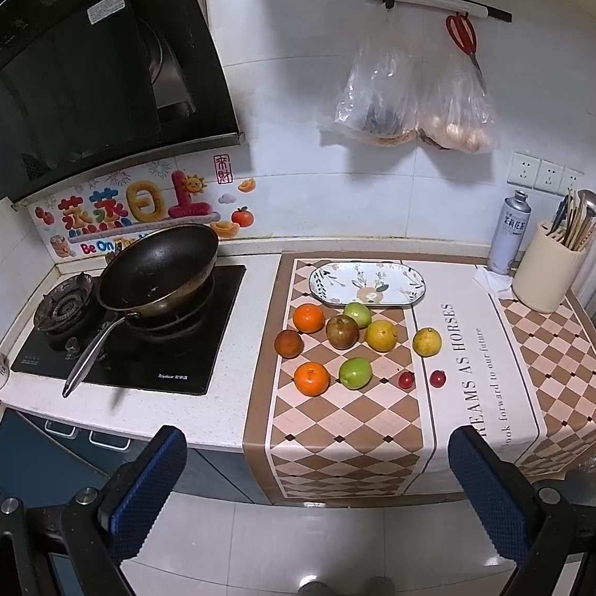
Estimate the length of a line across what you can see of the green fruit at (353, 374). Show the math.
Real size ≈ 6.0 cm
Opposite edges: (343, 384), (367, 361)
Apparent size = √((367 − 343)² + (384 − 361)²) = 33 px
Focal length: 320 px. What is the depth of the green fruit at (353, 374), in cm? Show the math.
Distance from the camera = focal length × real size ÷ apparent size = 320 × 6.0 ÷ 33 = 58.2 cm
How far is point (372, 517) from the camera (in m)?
1.067
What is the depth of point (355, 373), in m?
0.552
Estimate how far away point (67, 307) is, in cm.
73.7
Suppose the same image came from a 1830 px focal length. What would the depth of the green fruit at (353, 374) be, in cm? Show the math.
Distance from the camera = focal length × real size ÷ apparent size = 1830 × 6.0 ÷ 33 = 332.7 cm
